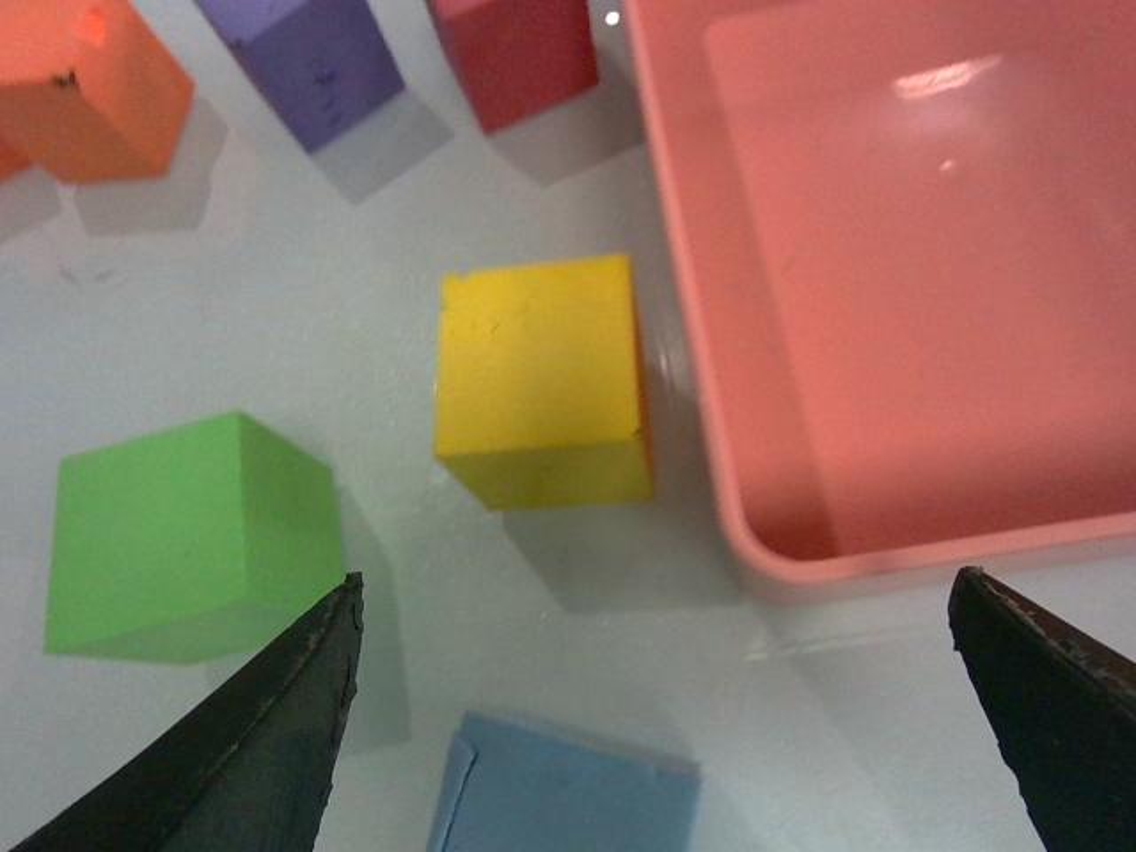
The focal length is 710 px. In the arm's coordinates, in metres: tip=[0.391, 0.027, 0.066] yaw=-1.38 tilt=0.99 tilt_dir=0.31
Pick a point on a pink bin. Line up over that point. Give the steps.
Pink bin: pixel (717, 444)
Spot straight below the gripper: (668, 699)
Gap right in the image: about 0.017 m
Gap up in the image: about 0.039 m
Image right, in the arm's axes = (cos(yaw), sin(yaw)) = (cos(-1.38), sin(-1.38)) = (0.190, -0.982)
Image up, in the arm's axes = (-sin(yaw), cos(yaw)) = (0.982, 0.190)
Move = gap right * image right + gap up * image up = 0.017 * (0.190, -0.982) + 0.039 * (0.982, 0.190) = (0.042, -0.009) m
Target = tip + move = (0.391, 0.027) + (0.042, -0.009) = (0.433, 0.018) m
Distance to move = sqrt(0.042^2 + (-0.009)^2) = 0.043 m
Already lined up (within 0.02 m)? 0.043 >= 0.02, so no
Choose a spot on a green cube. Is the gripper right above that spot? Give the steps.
Green cube: pixel (187, 531)
Spot straight below the gripper: (668, 699)
Gap right in the image: about -0.134 m
Gap up in the image: about 0.039 m
Image right, in the arm's axes = (cos(yaw), sin(yaw)) = (cos(-1.38), sin(-1.38)) = (0.190, -0.982)
Image up, in the arm's axes = (-sin(yaw), cos(yaw)) = (0.982, 0.190)
Move = gap right * image right + gap up * image up = -0.134 * (0.190, -0.982) + 0.039 * (0.982, 0.190) = (0.013, 0.139) m
Target = tip + move = (0.391, 0.027) + (0.013, 0.139) = (0.404, 0.166) m
Distance to move = sqrt(0.013^2 + 0.139^2) = 0.140 m
Lined up (within 0.02 m)? 0.140 >= 0.02, so no
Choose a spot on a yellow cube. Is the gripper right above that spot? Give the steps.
Yellow cube: pixel (538, 377)
Spot straight below the gripper: (668, 699)
Gap right in the image: about -0.031 m
Gap up in the image: about 0.082 m
Image right, in the arm's axes = (cos(yaw), sin(yaw)) = (cos(-1.38), sin(-1.38)) = (0.190, -0.982)
Image up, in the arm's axes = (-sin(yaw), cos(yaw)) = (0.982, 0.190)
Move = gap right * image right + gap up * image up = -0.031 * (0.190, -0.982) + 0.082 * (0.982, 0.190) = (0.075, 0.046) m
Target = tip + move = (0.391, 0.027) + (0.075, 0.046) = (0.466, 0.073) m
Distance to move = sqrt(0.075^2 + 0.046^2) = 0.088 m
Lined up (within 0.02 m)? 0.088 >= 0.02, so no
